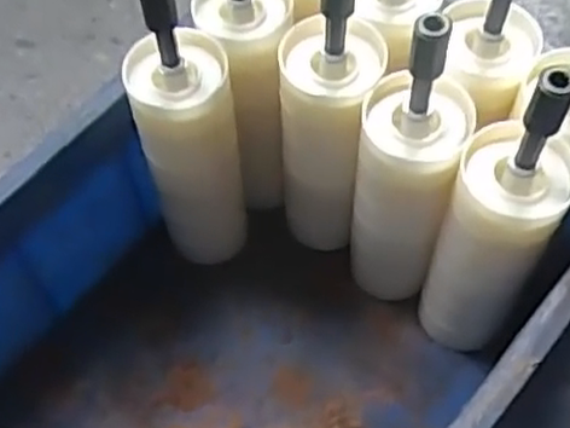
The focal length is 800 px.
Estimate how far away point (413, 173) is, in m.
0.440
